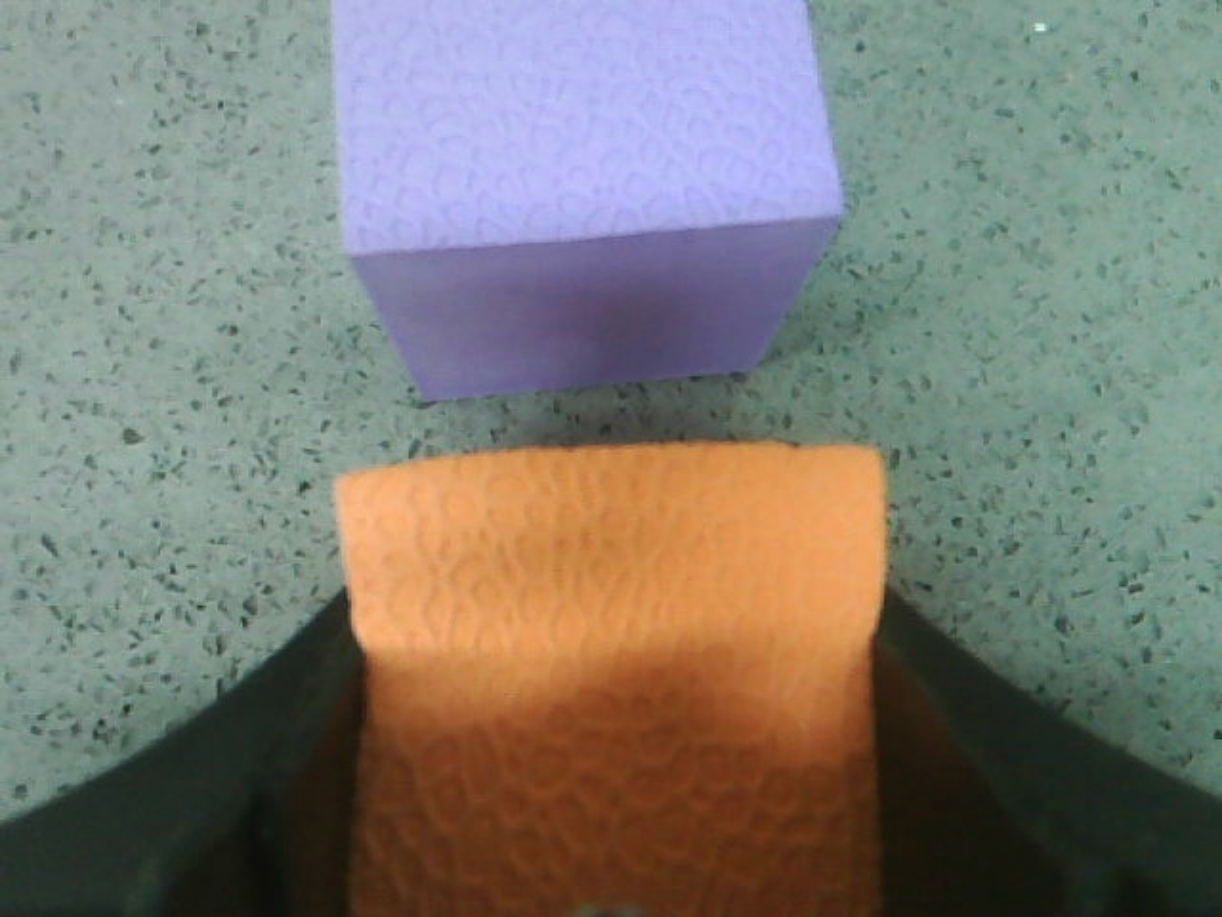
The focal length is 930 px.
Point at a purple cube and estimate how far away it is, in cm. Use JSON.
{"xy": [592, 186], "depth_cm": 11.2}
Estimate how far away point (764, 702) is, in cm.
9.4
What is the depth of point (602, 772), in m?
0.092
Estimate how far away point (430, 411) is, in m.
0.164
